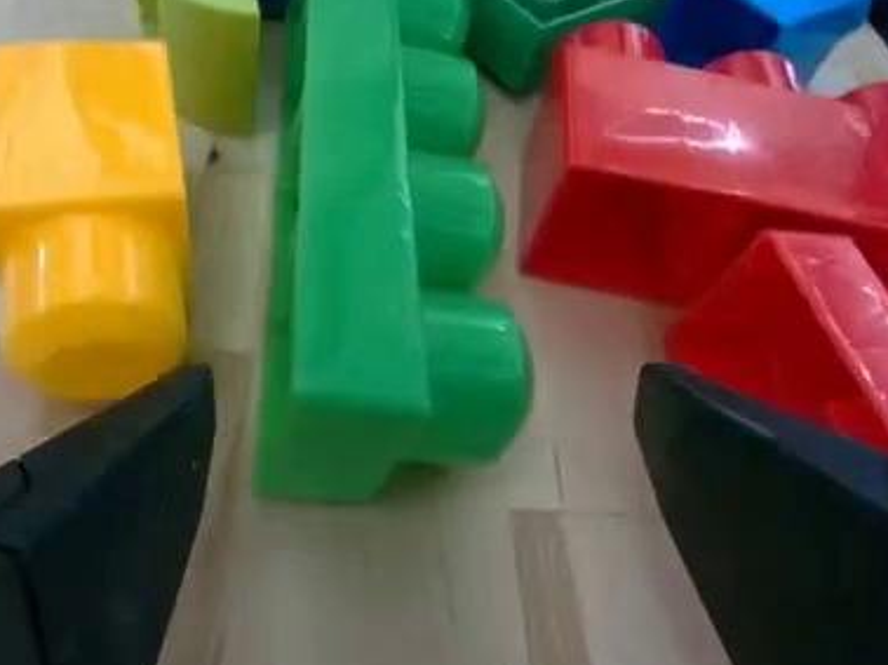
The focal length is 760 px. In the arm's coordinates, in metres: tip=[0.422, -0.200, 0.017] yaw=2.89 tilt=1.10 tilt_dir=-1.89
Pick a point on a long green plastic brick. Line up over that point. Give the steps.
Long green plastic brick: at (398, 360)
Going straight down, the gripper lands at: (439, 398)
Error right in the picture ≈ -0.008 m
Error up in the picture ≈ -0.004 m
Picture right, in the arm's axes = (cos(yaw), sin(yaw)) = (cos(2.89), sin(2.89)) = (-0.969, 0.249)
Picture up, in the arm's axes = (-sin(yaw), cos(yaw)) = (-0.249, -0.969)
Move = error right * picture right + error up * picture up = -0.008 * (-0.969, 0.249) + (-0.004) * (-0.249, -0.969) = (0.009, 0.002) m
Goal = tip + move = (0.422, -0.200) + (0.009, 0.002) = (0.431, -0.198) m
Length of the move = sqrt(0.009^2 + 0.002^2) = 0.009 m
Lined up already (within 0.02 m)? 0.009 < 0.02, so yes
